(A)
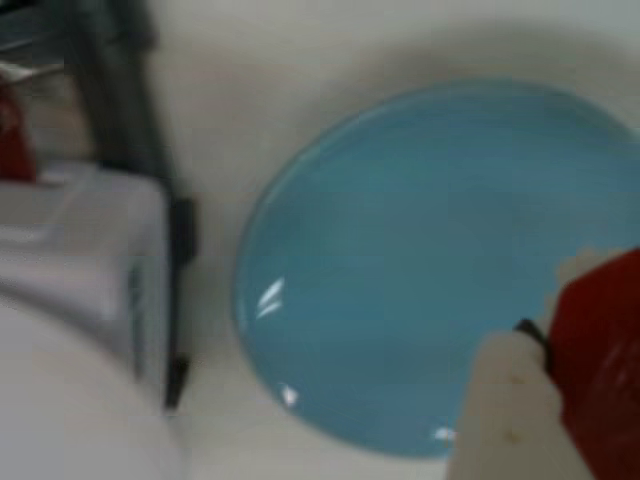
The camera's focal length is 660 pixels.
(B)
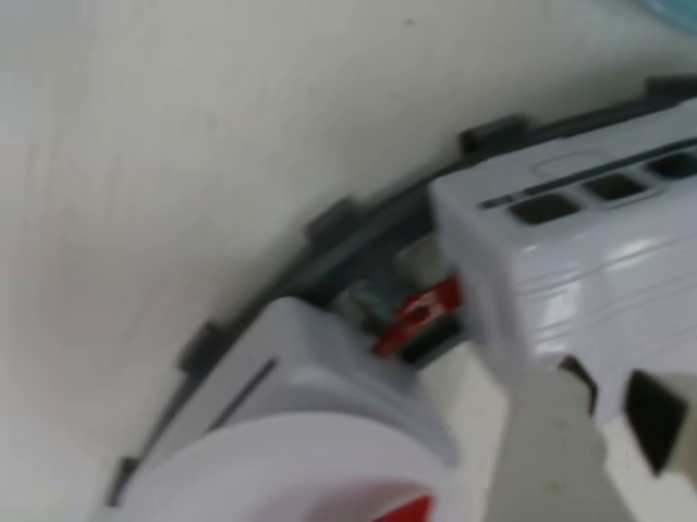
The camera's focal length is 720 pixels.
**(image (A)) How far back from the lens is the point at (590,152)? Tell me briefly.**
The depth is 0.225 m.

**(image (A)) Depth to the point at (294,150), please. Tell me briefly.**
Looks like 0.232 m.

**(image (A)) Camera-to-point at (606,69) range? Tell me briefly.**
I'd say 0.220 m.

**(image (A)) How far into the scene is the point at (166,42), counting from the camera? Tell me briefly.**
Roughly 0.214 m.

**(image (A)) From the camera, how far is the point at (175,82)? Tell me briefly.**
The point at (175,82) sits about 0.219 m away.

